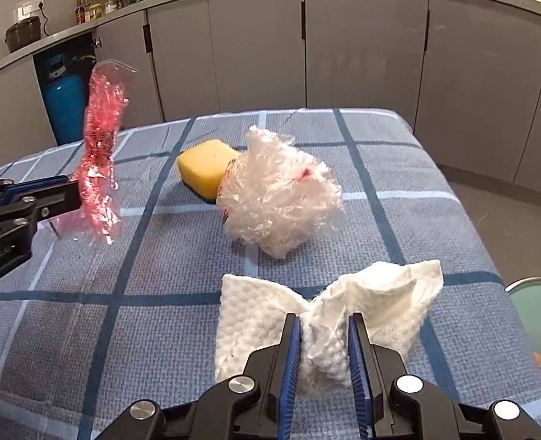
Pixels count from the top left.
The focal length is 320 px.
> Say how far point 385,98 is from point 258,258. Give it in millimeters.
1027 mm
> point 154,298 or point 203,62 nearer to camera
point 154,298
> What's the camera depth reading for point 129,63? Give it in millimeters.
1482 mm
